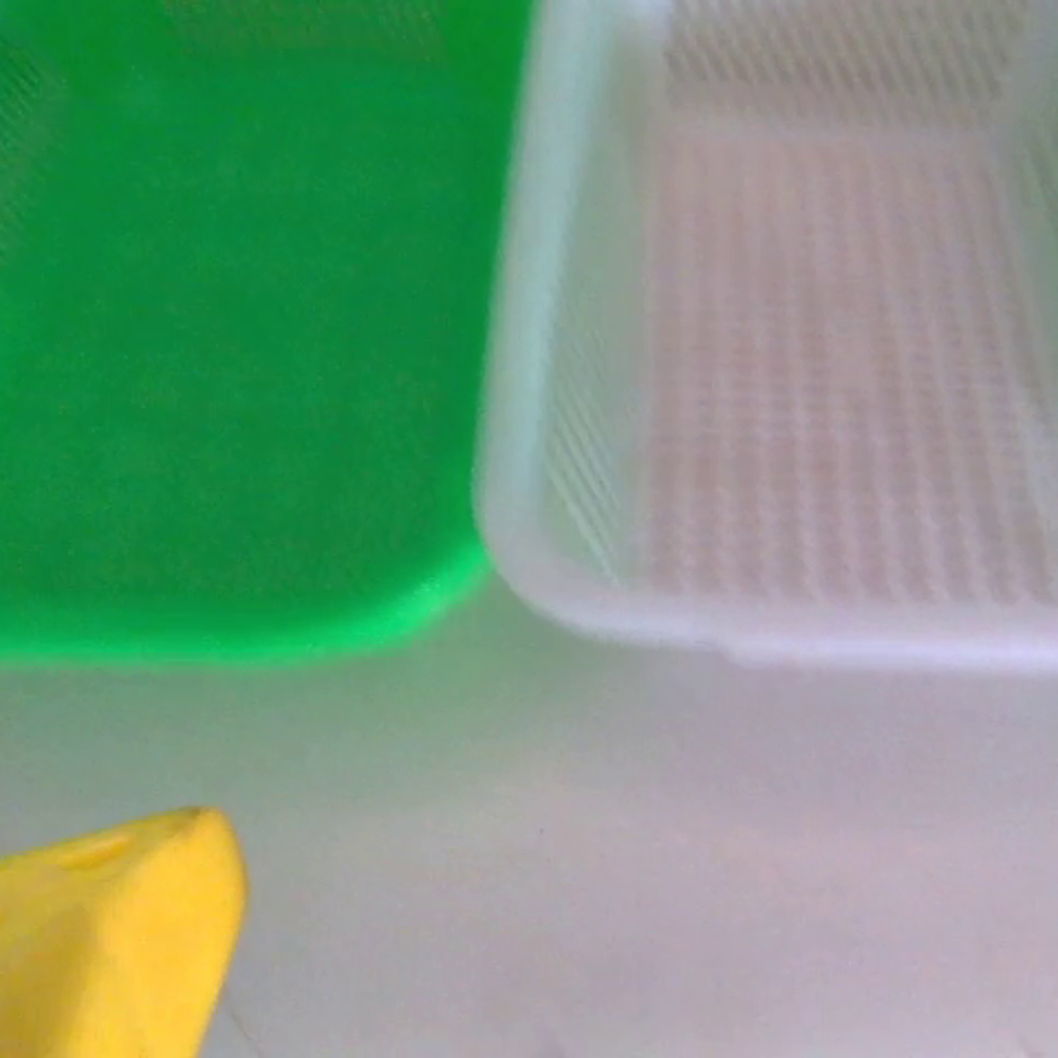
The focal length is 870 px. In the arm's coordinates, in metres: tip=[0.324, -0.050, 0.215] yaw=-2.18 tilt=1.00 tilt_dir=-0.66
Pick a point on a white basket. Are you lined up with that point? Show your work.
White basket: at (931, 325)
Where the gripper would land if lowered vertically: (632, 983)
Error right in the picture: about 0.129 m
Error up in the picture: about 0.257 m
Picture right, in the arm's axes = (cos(yaw), sin(yaw)) = (cos(-2.18), sin(-2.18)) = (-0.572, -0.820)
Picture up, in the arm's axes = (-sin(yaw), cos(yaw)) = (0.820, -0.572)
Move = error right * picture right + error up * picture up = 0.129 * (-0.572, -0.820) + 0.257 * (0.820, -0.572) = (0.137, -0.253) m
Goal = tip + move = (0.324, -0.050) + (0.137, -0.253) = (0.461, -0.303) m
Distance to move = sqrt(0.137^2 + (-0.253)^2) = 0.288 m
Lined up (within 0.02 m)? 0.288 >= 0.02, so no
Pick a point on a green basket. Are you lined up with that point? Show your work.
Green basket: at (230, 203)
Where the gripper would land if lowered vertically: (632, 983)
Error right in the picture: about -0.191 m
Error up in the picture: about 0.319 m
Picture right, in the arm's axes = (cos(yaw), sin(yaw)) = (cos(-2.18), sin(-2.18)) = (-0.572, -0.820)
Picture up, in the arm's axes = (-sin(yaw), cos(yaw)) = (0.820, -0.572)
Move = error right * picture right + error up * picture up = -0.191 * (-0.572, -0.820) + 0.319 * (0.820, -0.572) = (0.371, -0.026) m
Goal = tip + move = (0.324, -0.050) + (0.371, -0.026) = (0.695, -0.076) m
Distance to move = sqrt(0.371^2 + (-0.026)^2) = 0.372 m
Lined up (within 0.02 m)? 0.372 >= 0.02, so no
